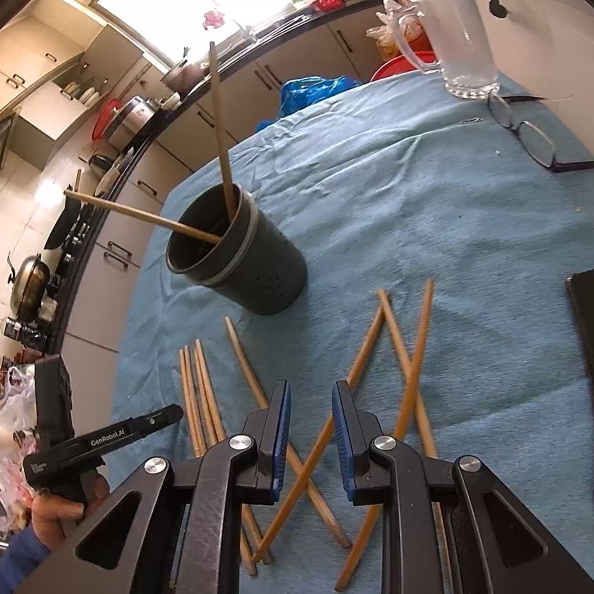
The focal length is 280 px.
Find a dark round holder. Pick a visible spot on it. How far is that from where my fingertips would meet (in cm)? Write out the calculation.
Where the fingertips would meet: at (310, 393), depth ≈ 12.9 cm
Dark round holder: at (253, 267), depth ≈ 20.2 cm
Forward = object depth - fingertip depth = 20.2 - 12.9 = 7.3 cm
Right of the fingertips ≈ -4.1 cm
Down from the fingertips ≈ -7.2 cm
Straight-line distance = √(forward² + right² + down²) = √(7.3² + (-4.1)² + (-7.2)²) = 11.0 cm
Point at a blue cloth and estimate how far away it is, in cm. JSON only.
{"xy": [385, 182], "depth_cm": 24.8}
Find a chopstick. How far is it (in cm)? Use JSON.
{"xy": [248, 372], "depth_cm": 24.2}
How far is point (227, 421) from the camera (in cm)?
24.1
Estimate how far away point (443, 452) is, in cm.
14.8
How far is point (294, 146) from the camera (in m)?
0.356
